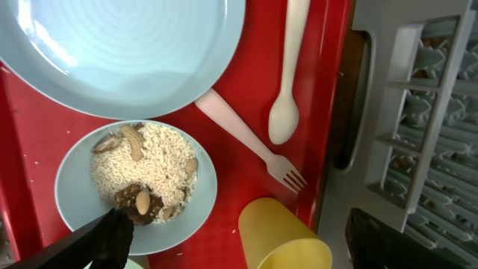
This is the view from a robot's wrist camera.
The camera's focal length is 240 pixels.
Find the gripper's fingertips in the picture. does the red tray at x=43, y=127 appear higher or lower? higher
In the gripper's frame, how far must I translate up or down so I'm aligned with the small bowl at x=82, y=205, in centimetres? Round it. 7 cm down
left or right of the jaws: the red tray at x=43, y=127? left
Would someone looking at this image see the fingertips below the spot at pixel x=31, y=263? nope
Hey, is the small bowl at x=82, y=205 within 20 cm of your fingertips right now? yep
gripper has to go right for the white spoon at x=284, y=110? yep
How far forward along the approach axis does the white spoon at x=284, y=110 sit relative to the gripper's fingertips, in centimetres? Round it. 16 cm
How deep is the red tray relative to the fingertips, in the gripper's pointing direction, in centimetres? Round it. 11 cm
